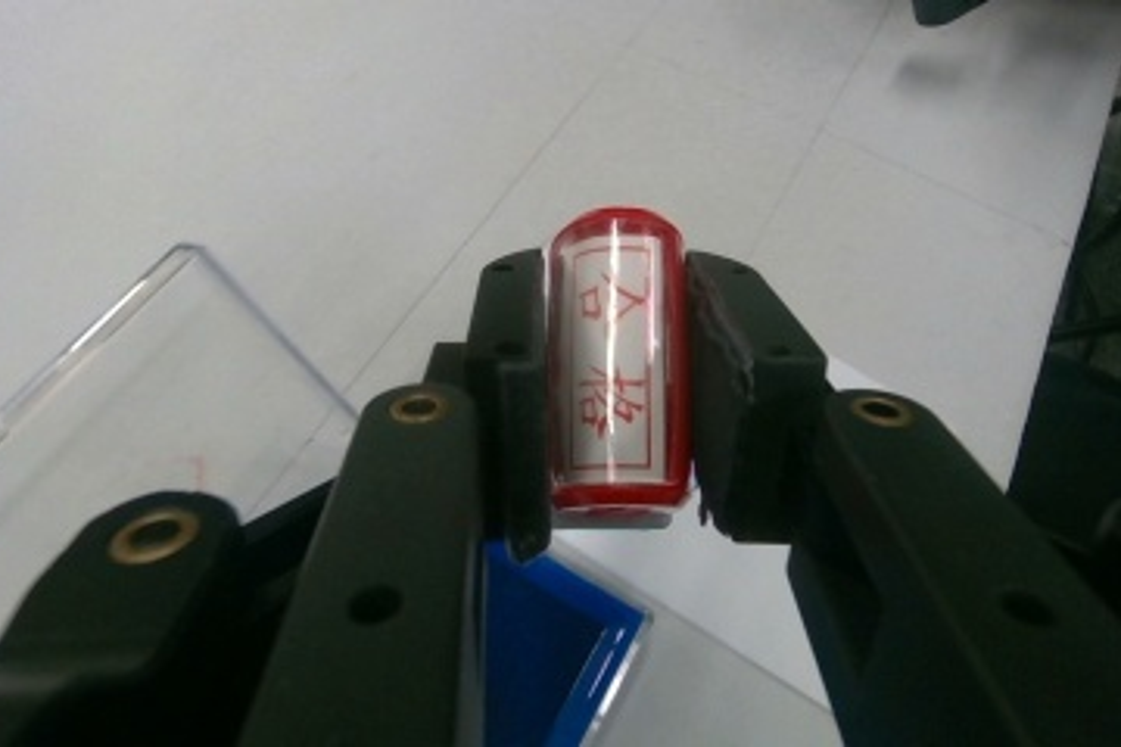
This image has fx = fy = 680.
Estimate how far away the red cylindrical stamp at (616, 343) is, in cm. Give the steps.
Physical size: about 4.9 cm
Edge pixels: (612, 209), (623, 517)
Size in the image = sqrt((623 - 612)^2 + (517 - 209)^2) = 308 px
Depth = focal length * physical size / size in the image = 680 * 4.9 / 308 = 10.8 cm
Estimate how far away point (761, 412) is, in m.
0.083
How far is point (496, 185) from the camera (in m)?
0.260
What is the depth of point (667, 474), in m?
0.101
